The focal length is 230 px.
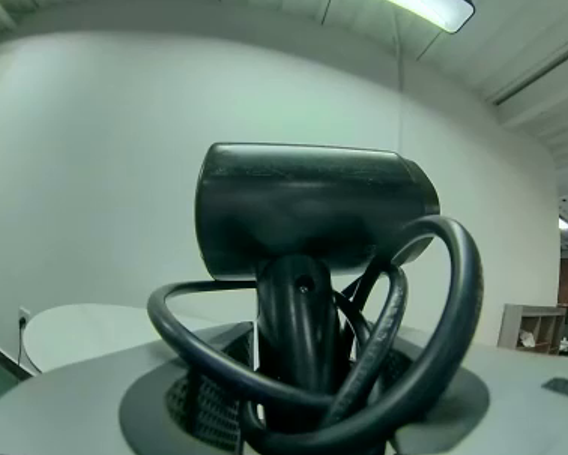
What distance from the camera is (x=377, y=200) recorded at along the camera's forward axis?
0.105 metres

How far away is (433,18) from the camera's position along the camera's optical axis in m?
0.675

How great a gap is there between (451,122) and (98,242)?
7.171 feet

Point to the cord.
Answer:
(459, 296)

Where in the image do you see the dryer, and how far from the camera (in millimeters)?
(313, 206), 104 millimeters

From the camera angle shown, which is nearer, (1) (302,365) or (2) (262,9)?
(1) (302,365)

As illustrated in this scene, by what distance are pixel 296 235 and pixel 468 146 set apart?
5.788ft

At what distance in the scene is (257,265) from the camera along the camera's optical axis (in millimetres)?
110

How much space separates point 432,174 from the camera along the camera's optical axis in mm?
1146

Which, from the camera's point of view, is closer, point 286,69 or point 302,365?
point 302,365

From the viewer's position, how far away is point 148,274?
0.938m

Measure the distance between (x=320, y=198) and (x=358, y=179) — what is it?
2.3cm

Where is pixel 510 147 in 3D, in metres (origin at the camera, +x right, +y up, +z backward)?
(1.867, 0.644, -1.290)

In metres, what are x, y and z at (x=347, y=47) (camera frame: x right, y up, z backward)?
(0.393, 1.169, -1.178)

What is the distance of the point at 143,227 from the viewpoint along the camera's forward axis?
3.132ft

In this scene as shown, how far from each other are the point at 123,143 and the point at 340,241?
50.05 inches

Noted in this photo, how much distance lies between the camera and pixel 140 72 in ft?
3.329

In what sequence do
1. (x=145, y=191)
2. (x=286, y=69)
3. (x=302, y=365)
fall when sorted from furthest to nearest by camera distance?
(x=286, y=69), (x=145, y=191), (x=302, y=365)

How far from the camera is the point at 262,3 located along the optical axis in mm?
1129
